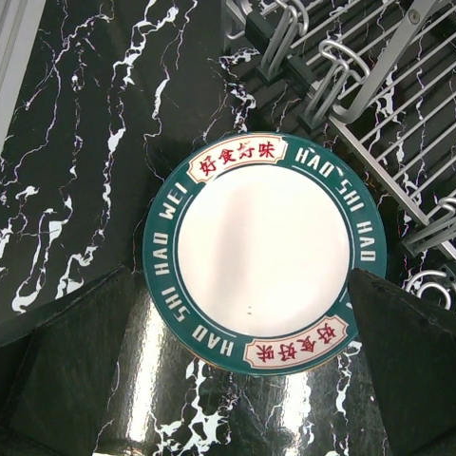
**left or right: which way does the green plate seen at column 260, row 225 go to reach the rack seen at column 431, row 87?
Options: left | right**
right

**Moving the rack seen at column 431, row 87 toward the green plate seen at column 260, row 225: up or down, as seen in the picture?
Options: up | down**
down

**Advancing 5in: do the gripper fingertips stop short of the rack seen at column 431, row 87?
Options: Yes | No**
Yes

